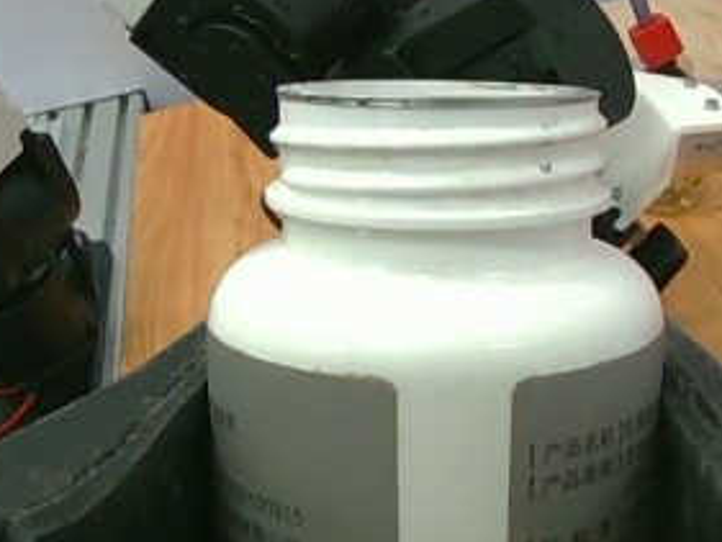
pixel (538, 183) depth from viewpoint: 3.7 in
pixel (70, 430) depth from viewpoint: 3.9 in
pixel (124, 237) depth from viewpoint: 28.0 in
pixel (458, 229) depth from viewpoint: 3.7 in
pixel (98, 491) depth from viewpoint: 3.4 in
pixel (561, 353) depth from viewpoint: 3.6 in
